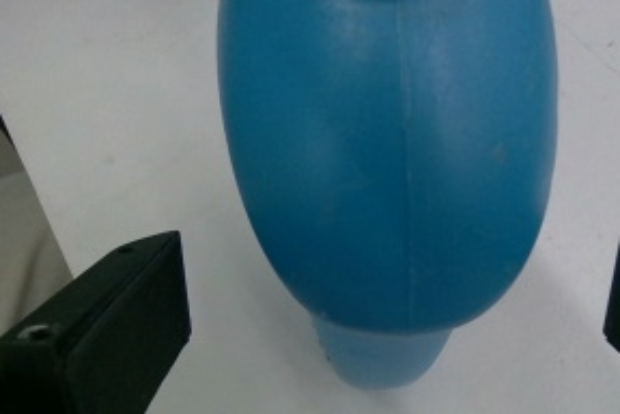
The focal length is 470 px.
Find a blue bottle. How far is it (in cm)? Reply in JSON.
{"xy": [388, 78], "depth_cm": 5.6}
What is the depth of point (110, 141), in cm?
25.5
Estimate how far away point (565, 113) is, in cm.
25.3
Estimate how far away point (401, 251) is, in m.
0.062
